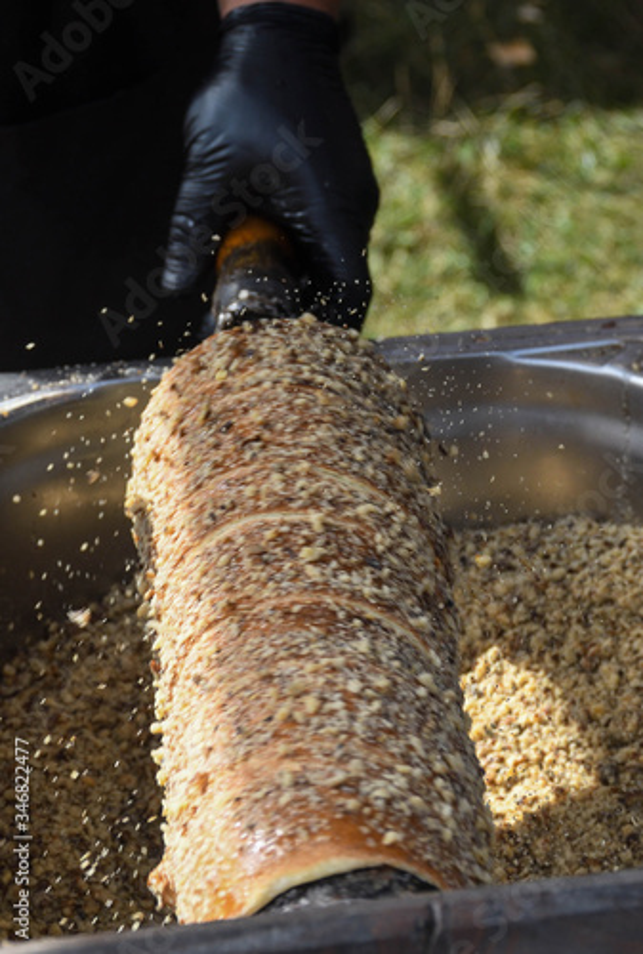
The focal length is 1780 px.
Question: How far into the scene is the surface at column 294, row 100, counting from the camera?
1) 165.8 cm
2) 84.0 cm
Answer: 2

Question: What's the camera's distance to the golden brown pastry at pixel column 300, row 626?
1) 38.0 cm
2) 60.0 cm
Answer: 2

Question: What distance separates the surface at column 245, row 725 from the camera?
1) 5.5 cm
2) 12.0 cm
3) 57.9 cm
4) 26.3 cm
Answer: 3

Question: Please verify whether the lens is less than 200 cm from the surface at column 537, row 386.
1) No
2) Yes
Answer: 2

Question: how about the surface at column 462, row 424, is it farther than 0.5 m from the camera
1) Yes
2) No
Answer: 1

